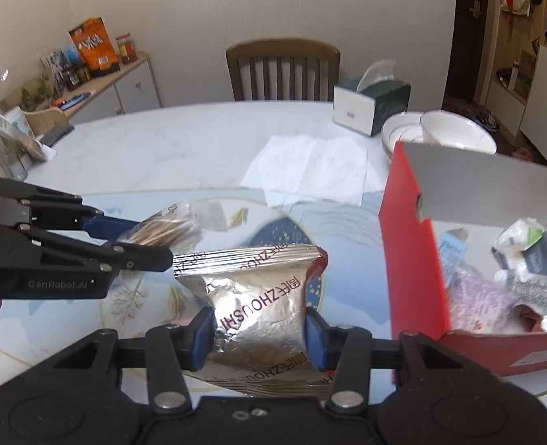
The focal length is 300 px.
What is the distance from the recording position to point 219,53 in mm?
1095

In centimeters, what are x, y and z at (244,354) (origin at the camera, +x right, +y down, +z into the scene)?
(-1.2, 5.6, 12.1)

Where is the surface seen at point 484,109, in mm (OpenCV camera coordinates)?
(2052, -1126, 2244)

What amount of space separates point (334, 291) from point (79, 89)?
3.777ft

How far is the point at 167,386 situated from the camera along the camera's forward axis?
57 mm

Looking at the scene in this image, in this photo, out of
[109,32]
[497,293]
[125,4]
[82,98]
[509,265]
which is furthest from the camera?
[109,32]

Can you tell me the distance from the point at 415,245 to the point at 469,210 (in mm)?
174

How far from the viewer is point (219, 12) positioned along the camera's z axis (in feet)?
3.158

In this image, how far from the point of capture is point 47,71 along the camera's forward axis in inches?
30.73

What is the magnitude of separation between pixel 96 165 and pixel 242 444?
582 millimetres

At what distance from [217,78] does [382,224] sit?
1113 mm

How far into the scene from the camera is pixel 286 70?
1.116 meters

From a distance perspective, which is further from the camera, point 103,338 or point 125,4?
point 125,4

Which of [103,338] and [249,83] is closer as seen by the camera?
[103,338]

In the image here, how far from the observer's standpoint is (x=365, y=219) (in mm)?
354

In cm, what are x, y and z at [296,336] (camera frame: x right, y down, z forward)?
(1.0, 4.9, 12.3)

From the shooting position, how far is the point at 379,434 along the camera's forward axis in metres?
0.044

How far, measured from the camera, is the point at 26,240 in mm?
123

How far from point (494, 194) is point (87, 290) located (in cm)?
41.0

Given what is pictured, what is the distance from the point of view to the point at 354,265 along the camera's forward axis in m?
0.307

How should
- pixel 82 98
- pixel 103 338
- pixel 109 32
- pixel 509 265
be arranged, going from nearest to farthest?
pixel 103 338
pixel 509 265
pixel 82 98
pixel 109 32

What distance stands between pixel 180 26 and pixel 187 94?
1.091 feet

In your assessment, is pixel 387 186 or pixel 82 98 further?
pixel 82 98
